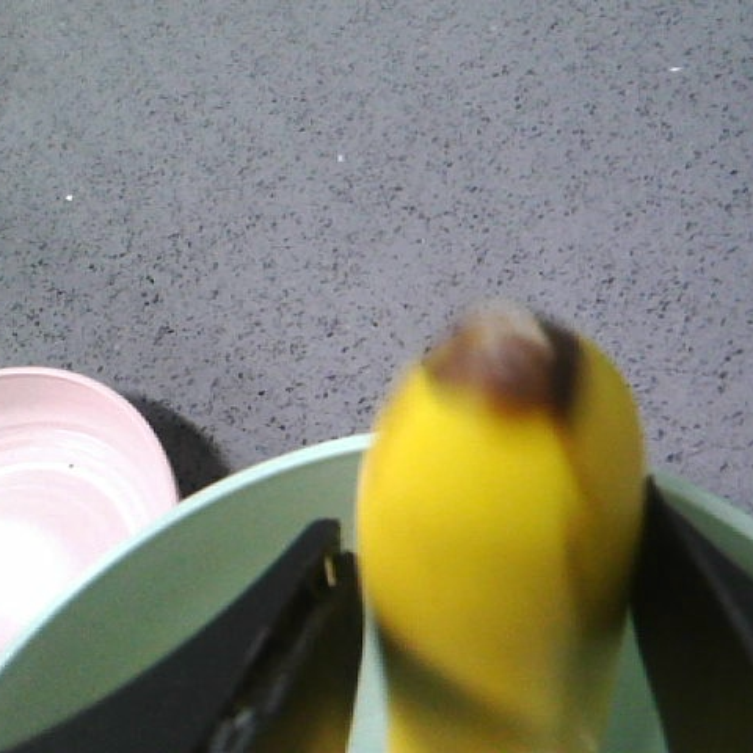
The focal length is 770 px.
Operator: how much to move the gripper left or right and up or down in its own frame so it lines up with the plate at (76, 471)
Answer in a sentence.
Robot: It's 15.0 centimeters to the left and 6.7 centimeters down in the gripper's frame.
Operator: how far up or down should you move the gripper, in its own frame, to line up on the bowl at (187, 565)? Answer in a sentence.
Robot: The gripper's vertical error to the bowl at (187, 565), expressed in its own frame, is 2.7 centimeters down.
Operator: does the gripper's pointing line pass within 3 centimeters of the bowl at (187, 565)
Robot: No
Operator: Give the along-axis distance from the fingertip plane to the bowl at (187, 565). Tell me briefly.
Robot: Approximately 3.9 centimeters.
